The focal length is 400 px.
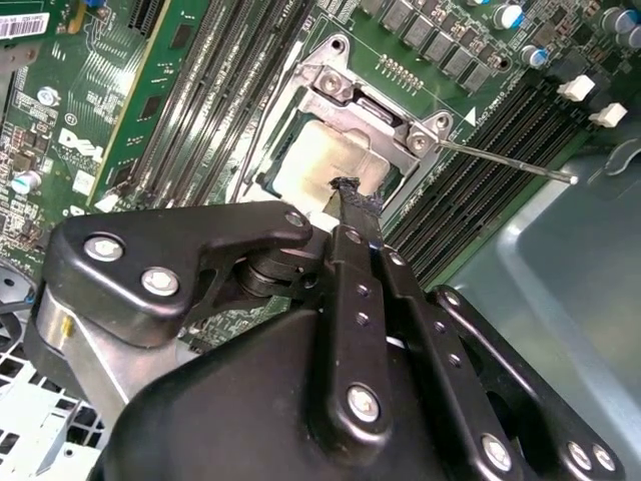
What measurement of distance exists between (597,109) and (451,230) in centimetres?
7.9

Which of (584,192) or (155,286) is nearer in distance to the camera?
(155,286)

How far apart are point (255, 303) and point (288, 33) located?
10.8cm

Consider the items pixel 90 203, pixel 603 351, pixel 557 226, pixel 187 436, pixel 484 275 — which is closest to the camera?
pixel 187 436

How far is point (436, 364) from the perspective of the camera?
3.16 inches

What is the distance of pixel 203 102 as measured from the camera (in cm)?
16.6

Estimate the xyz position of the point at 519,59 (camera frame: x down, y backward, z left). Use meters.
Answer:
(-0.073, -0.161, -0.082)

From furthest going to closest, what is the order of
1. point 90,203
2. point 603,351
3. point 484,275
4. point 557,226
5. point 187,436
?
point 484,275, point 557,226, point 90,203, point 603,351, point 187,436

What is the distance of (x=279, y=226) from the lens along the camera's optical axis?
4.22 inches

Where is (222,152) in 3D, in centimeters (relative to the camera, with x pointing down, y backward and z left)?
(-3.9, -17.9, 4.3)

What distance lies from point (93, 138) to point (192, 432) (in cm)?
16.6

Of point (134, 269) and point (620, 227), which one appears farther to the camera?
point (620, 227)

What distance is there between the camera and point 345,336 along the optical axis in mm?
75

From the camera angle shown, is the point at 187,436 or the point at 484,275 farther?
the point at 484,275

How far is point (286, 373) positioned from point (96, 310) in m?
0.03

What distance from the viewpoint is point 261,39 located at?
155mm

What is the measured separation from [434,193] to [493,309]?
61 mm

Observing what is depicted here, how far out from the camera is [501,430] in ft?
0.23

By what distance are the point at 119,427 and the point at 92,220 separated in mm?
40

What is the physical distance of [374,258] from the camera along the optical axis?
0.13 meters

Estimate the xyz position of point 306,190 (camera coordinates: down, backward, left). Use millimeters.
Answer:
(-22, -183, 5)

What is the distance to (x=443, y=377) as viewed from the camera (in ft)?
0.25

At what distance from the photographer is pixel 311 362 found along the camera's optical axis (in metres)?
0.07
